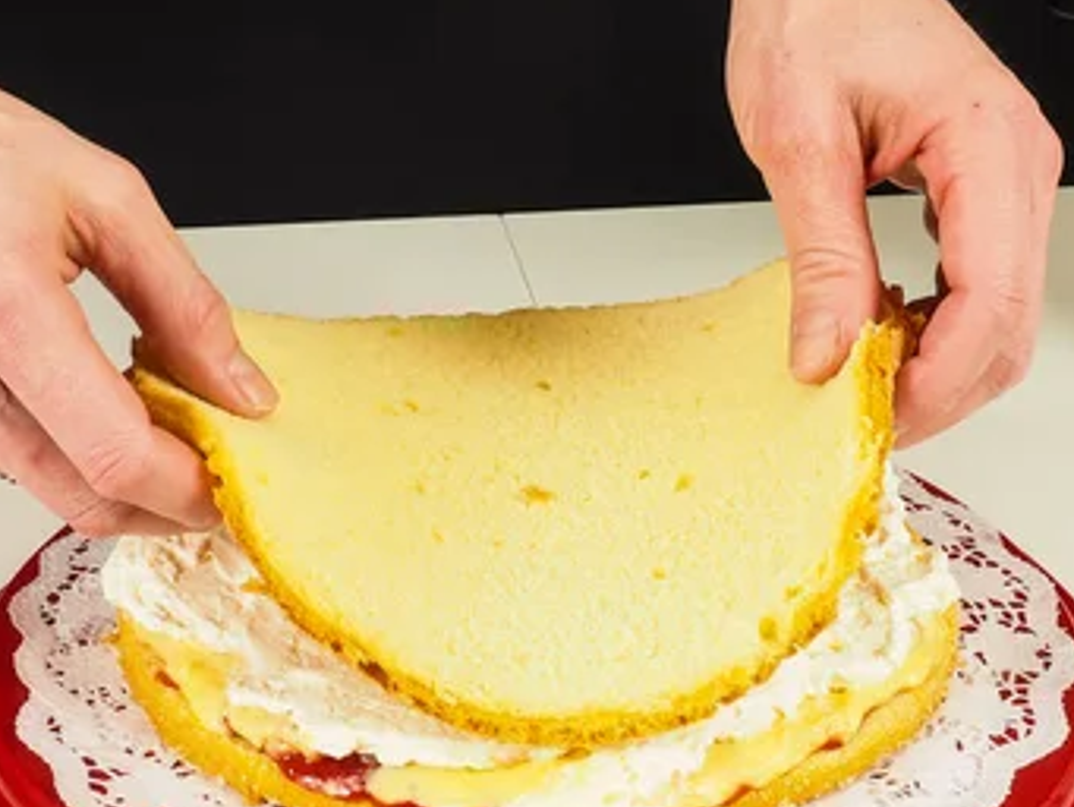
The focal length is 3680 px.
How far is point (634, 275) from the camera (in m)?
1.501
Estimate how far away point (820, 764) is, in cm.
105.6
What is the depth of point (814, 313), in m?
1.109
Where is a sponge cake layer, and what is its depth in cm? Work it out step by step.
Position in the image: (555, 502)
Endpoints: (215, 490), (870, 502)
Span in the image = √((870 − 215)² + (502 − 490)²) = 655 px
True span ≈ 19.2 cm
Distance = focal length × true span ÷ span in the image = 3680 × 19.2 ÷ 655 = 107.9 cm
